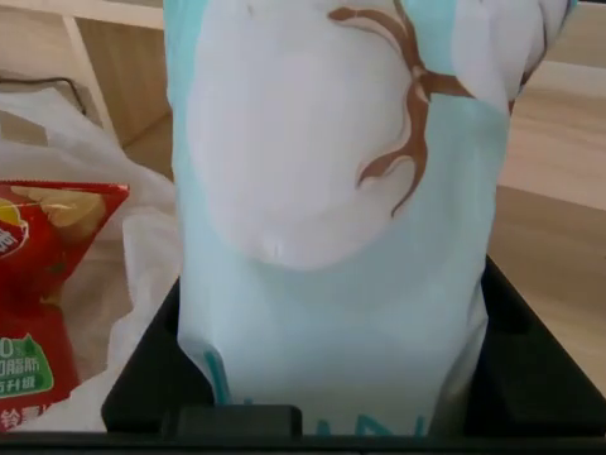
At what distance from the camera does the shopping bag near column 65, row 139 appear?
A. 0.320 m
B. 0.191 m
A
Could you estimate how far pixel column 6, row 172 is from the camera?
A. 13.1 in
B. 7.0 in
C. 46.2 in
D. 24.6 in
A
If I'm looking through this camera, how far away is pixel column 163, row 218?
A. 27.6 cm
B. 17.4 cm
A
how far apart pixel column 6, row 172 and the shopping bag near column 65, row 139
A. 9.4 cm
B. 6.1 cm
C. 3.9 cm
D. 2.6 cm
B
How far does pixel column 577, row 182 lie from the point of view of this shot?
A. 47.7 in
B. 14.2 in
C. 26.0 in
B
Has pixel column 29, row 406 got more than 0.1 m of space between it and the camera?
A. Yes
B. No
A
